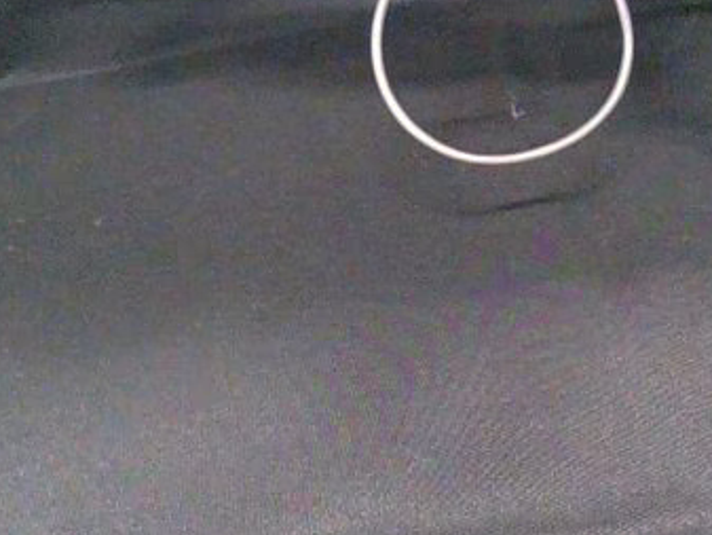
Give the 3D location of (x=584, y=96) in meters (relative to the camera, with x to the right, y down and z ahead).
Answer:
(0.092, -0.068, 0.333)

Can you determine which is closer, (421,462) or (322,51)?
(421,462)

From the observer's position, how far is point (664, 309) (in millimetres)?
254

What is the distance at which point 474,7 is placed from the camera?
386 mm

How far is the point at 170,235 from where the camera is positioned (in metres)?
0.303

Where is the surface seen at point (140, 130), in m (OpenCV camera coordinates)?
(-0.087, -0.056, 0.351)

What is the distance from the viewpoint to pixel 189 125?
34.8 centimetres

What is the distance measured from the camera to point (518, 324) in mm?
257

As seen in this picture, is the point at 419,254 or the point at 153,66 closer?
the point at 419,254

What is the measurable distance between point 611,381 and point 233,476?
11.2 centimetres

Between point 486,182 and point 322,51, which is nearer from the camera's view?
point 486,182

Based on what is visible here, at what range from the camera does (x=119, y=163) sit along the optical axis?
0.336 metres

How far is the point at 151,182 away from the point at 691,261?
199 millimetres

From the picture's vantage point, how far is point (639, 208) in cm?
28.7

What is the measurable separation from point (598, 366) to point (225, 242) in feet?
0.446

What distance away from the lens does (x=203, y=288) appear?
0.931 feet

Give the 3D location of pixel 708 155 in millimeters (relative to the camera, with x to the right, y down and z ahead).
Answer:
(130, -41, 302)

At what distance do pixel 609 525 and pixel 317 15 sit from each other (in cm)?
27.7

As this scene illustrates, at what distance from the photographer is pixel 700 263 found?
0.266 metres

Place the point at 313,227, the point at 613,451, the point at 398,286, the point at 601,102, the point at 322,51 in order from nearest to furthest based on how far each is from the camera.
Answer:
1. the point at 613,451
2. the point at 398,286
3. the point at 313,227
4. the point at 601,102
5. the point at 322,51

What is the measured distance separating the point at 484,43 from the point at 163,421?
21.7 centimetres

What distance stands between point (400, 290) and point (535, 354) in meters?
0.050

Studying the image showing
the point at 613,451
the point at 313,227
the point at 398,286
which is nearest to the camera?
the point at 613,451
